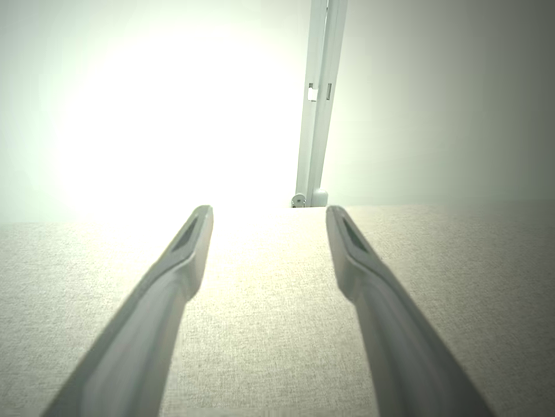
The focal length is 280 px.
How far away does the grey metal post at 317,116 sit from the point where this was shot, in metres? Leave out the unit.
0.639
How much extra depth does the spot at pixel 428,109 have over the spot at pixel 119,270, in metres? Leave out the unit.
0.406
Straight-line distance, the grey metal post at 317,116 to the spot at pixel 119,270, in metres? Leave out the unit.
0.522
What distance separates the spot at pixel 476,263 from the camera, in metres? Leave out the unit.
0.307
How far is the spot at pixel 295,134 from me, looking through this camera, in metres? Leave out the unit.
0.641
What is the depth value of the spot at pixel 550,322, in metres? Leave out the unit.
0.244
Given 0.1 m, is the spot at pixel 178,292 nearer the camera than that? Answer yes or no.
Yes.
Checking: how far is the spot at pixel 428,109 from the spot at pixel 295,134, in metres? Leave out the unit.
0.323
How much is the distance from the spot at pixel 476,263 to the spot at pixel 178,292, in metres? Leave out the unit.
0.333
